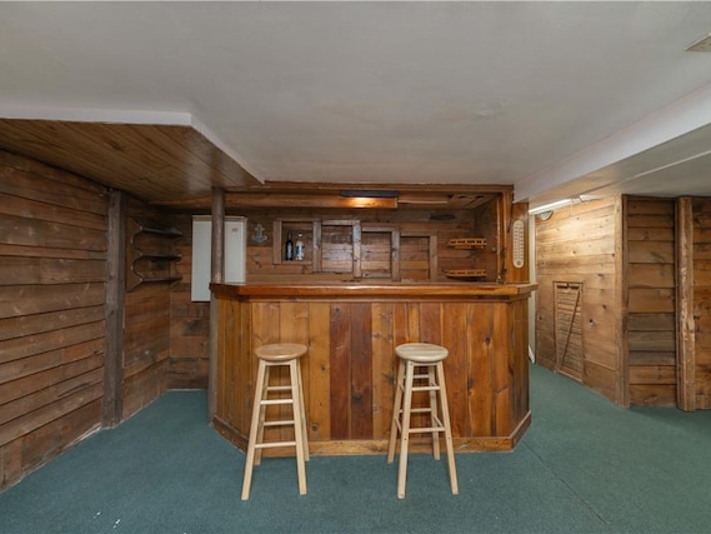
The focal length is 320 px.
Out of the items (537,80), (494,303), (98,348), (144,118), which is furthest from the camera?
(98,348)

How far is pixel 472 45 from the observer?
3.71 ft

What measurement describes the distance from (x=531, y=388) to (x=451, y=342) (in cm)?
184

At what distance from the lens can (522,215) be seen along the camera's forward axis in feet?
10.0

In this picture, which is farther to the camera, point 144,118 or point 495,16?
point 144,118

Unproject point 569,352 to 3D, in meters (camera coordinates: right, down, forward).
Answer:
(2.50, 0.99, 3.62)

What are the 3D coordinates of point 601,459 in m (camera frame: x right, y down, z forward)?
(1.68, 1.31, 2.11)

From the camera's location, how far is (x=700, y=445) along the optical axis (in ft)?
7.38

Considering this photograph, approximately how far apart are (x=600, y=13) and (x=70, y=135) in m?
2.44

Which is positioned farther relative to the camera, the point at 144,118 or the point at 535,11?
the point at 144,118

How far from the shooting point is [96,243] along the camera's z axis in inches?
104

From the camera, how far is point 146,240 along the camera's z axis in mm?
3176

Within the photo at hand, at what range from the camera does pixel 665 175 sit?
227cm

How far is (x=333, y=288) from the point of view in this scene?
7.14ft

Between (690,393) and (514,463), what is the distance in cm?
219

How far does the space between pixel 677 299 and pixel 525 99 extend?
2901 mm

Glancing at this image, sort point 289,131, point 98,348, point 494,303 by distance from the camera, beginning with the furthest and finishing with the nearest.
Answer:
point 98,348, point 494,303, point 289,131

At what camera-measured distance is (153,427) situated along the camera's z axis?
268 centimetres

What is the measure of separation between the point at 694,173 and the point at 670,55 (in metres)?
1.64

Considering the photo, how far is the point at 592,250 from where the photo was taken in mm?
3265

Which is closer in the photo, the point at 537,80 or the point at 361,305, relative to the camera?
the point at 537,80

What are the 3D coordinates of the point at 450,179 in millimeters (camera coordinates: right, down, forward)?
(859, -787, 2817)

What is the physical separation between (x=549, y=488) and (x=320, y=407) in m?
1.48
